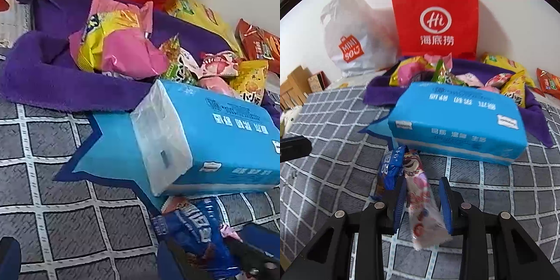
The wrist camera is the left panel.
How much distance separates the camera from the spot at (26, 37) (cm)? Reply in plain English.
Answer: The spot at (26, 37) appears at a camera distance of 22.6 centimeters.
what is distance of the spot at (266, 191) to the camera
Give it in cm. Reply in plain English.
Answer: The z-distance from the camera to the spot at (266, 191) is 30.7 centimeters.
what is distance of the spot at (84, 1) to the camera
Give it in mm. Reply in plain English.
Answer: In this image, the depth of the spot at (84, 1) is roughly 365 millimeters.
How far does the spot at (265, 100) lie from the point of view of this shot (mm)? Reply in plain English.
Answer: The camera is separated from the spot at (265, 100) by 391 millimeters.
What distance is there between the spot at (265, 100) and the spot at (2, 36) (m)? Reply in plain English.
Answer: The segment joining the spot at (265, 100) and the spot at (2, 36) has a length of 0.352 meters.
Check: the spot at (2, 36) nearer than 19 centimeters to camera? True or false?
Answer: False.
